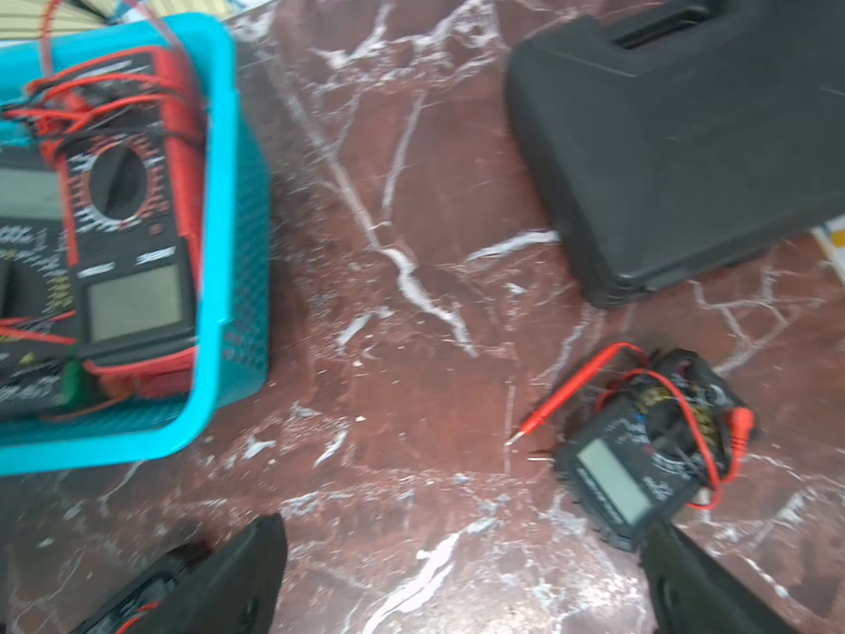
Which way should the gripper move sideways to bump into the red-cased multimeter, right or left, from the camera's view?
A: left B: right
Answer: A
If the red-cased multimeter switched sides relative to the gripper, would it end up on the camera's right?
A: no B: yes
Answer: B
